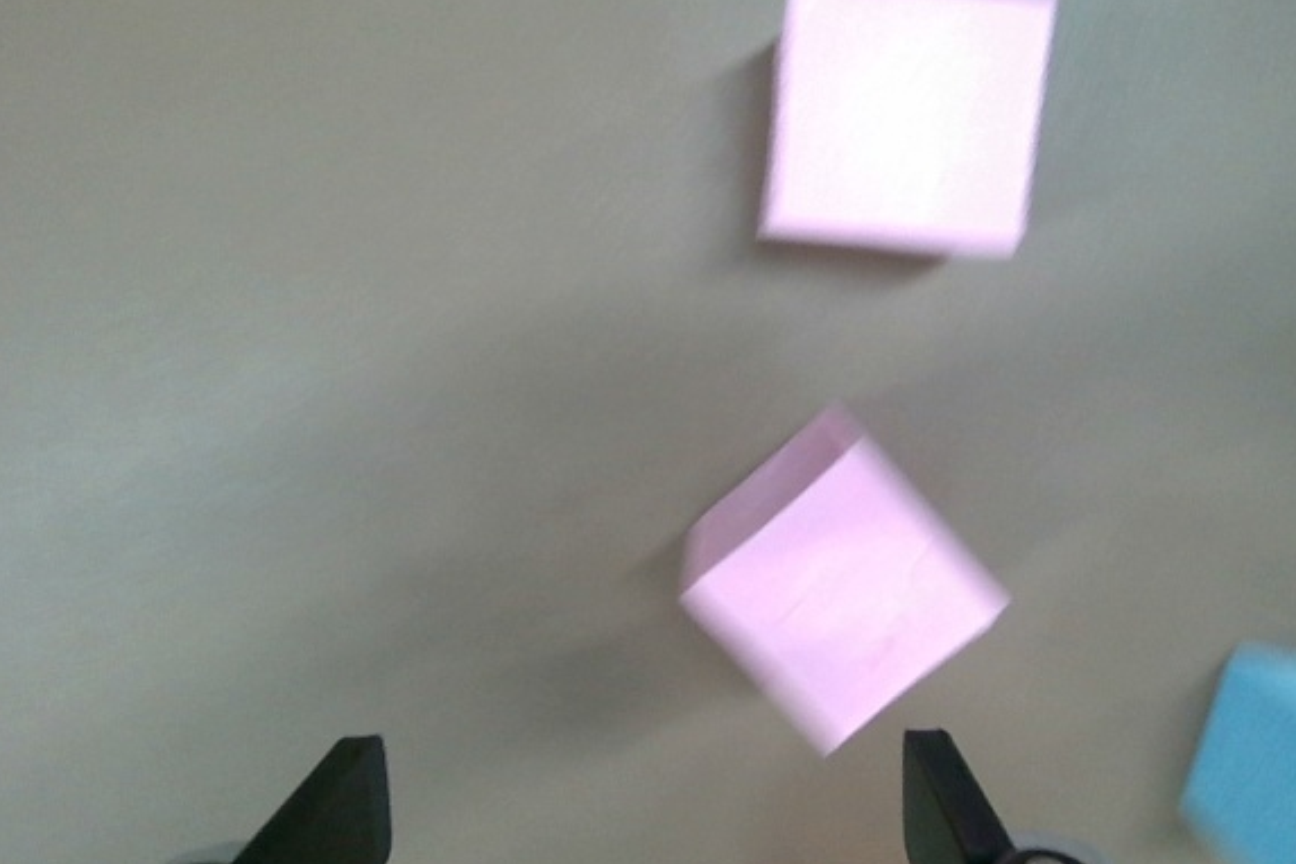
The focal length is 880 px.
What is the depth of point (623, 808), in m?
0.312
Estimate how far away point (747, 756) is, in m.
0.308
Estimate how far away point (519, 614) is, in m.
0.300
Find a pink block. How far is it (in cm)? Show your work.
Location: (912, 75)
Opposite edges: (777, 99), (1036, 124)
Apparent size = sqrt((1036 - 777)^2 + (124 - 99)^2) = 260 px
Real size: about 6.4 cm
Depth = focal length * real size / apparent size = 880 * 6.4 / 260 = 21.7 cm
